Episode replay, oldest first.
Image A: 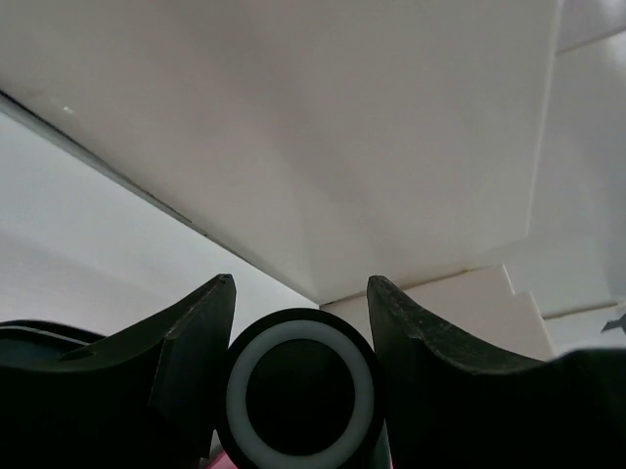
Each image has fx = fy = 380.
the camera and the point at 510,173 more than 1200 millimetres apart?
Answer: No
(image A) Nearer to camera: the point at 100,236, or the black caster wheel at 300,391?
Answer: The black caster wheel at 300,391
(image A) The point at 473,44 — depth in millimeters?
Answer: Around 420 millimetres
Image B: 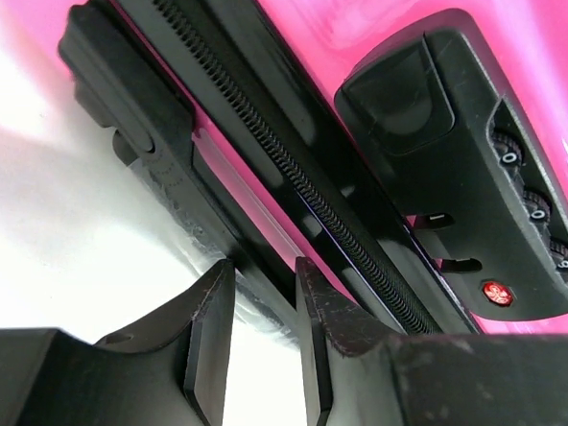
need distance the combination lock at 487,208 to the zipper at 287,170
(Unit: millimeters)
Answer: Around 66 millimetres
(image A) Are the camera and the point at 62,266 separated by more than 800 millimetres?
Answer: No
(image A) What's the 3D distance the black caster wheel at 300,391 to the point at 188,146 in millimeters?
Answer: Around 456 millimetres
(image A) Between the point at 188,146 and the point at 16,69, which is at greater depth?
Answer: The point at 188,146
